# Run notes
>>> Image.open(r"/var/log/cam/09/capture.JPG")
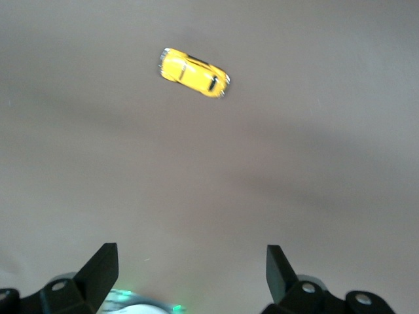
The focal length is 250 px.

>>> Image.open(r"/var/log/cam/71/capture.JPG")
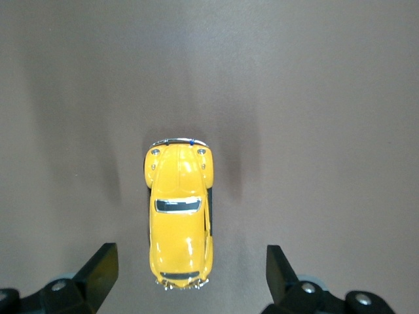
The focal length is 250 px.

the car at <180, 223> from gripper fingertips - 0.8 in
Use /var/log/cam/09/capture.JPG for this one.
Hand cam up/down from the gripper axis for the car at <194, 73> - up
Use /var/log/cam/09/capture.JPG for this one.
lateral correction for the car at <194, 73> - left
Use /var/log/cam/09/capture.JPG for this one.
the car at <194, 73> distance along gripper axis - 9.5 in
